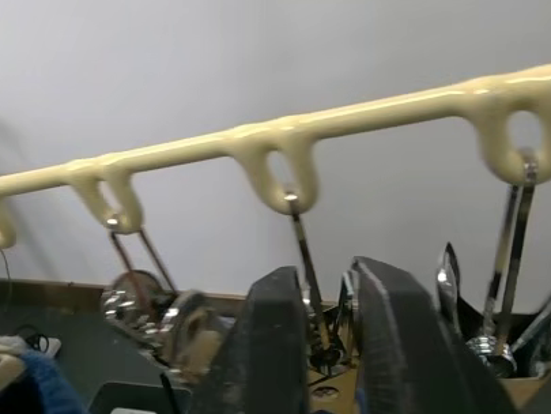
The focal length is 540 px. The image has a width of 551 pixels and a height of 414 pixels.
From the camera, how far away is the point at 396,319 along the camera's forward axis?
0.076 m

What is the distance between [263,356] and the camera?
0.233ft

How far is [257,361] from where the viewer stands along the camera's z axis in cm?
7.0

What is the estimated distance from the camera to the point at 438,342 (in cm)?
7.2

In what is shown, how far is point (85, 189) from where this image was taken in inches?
5.39

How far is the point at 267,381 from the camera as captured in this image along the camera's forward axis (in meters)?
0.067

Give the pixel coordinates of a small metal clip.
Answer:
[320, 356]

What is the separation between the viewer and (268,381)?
0.067 meters

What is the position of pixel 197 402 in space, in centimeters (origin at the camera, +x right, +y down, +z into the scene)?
(-1.0, 2.5, 6.8)

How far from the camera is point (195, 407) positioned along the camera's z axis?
6.8 cm

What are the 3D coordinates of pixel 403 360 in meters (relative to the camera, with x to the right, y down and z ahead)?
(0.017, 0.020, 0.069)
